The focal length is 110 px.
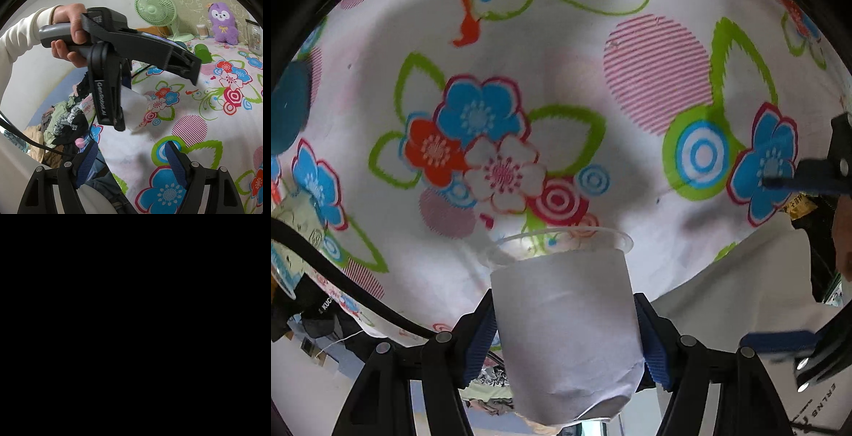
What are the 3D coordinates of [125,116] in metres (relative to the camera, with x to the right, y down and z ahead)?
(-0.010, 0.015, 0.172)

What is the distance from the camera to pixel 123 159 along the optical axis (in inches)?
6.71

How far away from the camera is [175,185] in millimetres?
104

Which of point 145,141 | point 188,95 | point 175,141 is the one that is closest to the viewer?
point 175,141

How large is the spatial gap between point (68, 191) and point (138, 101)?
14.0 centimetres

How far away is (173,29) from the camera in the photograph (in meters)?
0.44

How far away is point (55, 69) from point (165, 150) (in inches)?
54.41

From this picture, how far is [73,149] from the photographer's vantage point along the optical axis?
689 millimetres

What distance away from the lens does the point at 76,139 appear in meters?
0.76

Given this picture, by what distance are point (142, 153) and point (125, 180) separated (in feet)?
0.17

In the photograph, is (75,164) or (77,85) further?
(77,85)

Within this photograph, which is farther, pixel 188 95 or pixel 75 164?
pixel 188 95

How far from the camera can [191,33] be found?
458mm

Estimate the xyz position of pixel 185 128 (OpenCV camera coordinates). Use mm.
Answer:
(87, 34, 156)

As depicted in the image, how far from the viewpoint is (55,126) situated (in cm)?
88.2

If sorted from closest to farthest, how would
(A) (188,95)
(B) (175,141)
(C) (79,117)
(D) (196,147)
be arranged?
(D) (196,147)
(B) (175,141)
(A) (188,95)
(C) (79,117)

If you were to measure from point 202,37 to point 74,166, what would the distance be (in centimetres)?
67.0

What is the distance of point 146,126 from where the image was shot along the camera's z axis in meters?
0.20

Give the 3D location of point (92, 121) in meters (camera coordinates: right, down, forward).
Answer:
(-0.111, 0.040, 0.294)

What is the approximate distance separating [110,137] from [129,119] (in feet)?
0.25

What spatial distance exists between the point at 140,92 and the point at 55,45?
0.23 metres

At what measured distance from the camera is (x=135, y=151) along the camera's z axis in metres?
0.17
